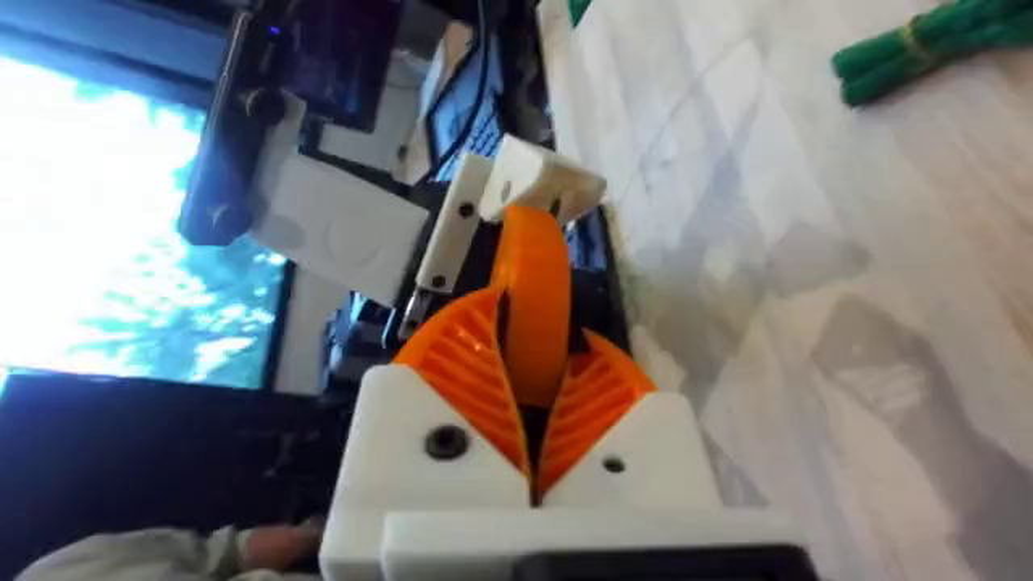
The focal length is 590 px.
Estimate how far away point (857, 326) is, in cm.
28.2
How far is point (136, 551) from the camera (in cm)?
96.6
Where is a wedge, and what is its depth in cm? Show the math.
Pixel: (533, 307)
Edge pixels: (499, 306), (570, 306)
Span in the image = 570 - 499 = 71 px
Physical span ≈ 2.2 cm
Distance = focal length × physical span / span in the image = 590 × 2.2 / 71 = 18.3 cm
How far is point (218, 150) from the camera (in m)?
0.30
